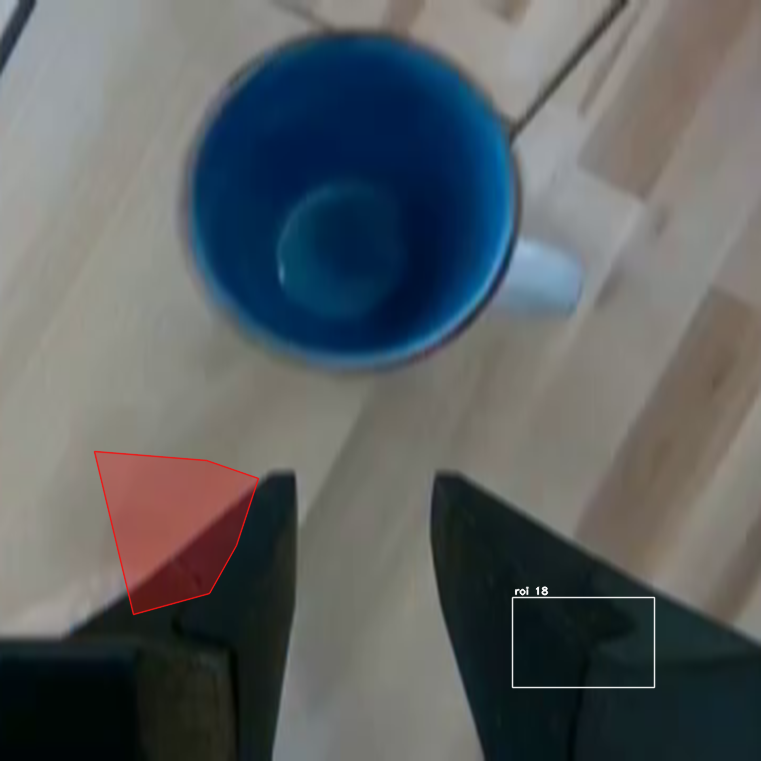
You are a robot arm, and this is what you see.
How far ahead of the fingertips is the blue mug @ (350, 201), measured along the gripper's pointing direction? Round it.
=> 18 centimetres
